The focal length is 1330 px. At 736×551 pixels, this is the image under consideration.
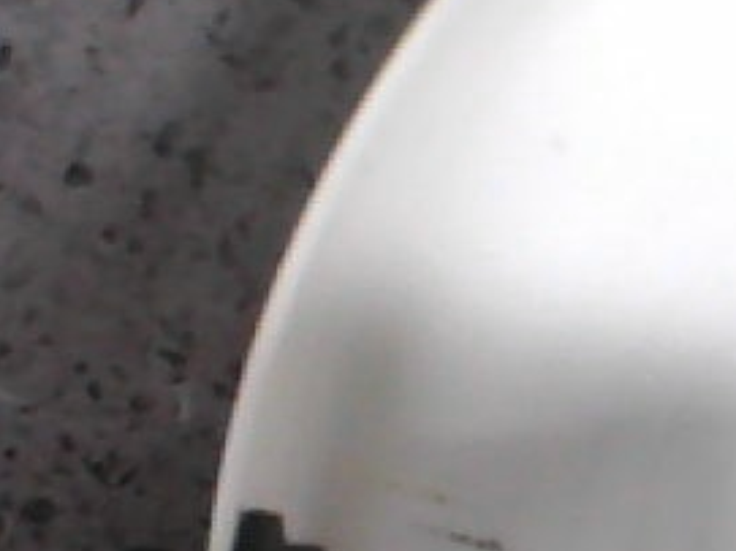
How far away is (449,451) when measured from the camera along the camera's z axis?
139 mm

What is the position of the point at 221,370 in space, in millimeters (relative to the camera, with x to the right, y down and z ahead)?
(-15, 10, 134)

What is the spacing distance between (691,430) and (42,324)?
69 mm

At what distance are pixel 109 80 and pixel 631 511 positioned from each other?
7.1cm

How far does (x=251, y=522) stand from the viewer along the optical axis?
0.417 feet

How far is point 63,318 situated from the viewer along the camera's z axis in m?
0.13

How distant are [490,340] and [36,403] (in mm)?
47

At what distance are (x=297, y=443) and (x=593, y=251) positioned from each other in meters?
0.04

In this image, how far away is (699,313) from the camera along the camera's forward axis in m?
0.14

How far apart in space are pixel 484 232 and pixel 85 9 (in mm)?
45

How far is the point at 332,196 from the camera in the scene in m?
0.13

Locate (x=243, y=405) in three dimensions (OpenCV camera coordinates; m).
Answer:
(-0.012, 0.013, 0.131)

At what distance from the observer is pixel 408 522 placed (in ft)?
0.46

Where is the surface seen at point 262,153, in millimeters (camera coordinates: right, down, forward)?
(-10, -12, 131)

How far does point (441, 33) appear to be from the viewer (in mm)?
131

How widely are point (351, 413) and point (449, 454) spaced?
1.2cm

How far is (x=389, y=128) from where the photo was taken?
0.13m

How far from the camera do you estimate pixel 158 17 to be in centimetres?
12.7
